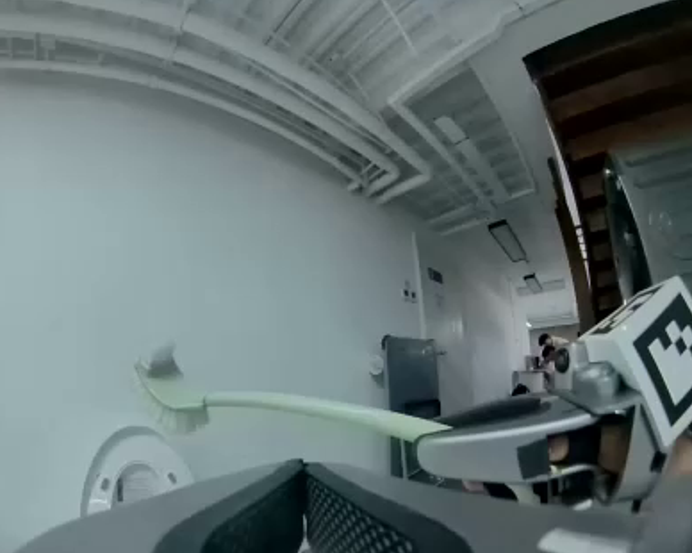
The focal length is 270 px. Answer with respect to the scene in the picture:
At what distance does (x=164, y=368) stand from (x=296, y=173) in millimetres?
1699

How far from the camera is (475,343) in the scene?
321.7cm

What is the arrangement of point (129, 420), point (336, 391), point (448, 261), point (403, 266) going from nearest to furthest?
point (129, 420), point (336, 391), point (403, 266), point (448, 261)

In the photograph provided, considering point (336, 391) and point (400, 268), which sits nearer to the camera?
point (336, 391)

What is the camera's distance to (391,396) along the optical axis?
1.493 metres

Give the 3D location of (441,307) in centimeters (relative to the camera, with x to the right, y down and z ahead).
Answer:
(96.2, 29.3, 269.9)

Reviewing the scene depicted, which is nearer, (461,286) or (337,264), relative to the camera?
(337,264)

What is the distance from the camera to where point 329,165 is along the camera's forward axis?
6.649 ft

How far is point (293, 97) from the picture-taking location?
1362 mm

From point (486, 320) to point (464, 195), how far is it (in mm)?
2003

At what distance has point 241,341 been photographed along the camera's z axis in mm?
1132

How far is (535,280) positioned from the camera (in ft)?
14.660

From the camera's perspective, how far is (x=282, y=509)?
0.072 m

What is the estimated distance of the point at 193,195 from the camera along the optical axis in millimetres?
1177

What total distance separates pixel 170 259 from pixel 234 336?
0.447 meters

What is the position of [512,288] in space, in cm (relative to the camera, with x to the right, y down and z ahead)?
(345.4, 13.7, 536.1)

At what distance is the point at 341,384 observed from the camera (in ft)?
4.905

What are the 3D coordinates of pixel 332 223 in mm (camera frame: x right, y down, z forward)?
(-85, -356, 1837)

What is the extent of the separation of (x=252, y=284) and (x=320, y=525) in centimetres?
127.7

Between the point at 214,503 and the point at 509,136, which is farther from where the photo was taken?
the point at 509,136

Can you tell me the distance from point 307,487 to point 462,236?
379.5 cm

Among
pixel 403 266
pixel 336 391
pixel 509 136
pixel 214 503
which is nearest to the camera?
pixel 214 503

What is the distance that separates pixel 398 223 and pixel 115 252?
2.178m
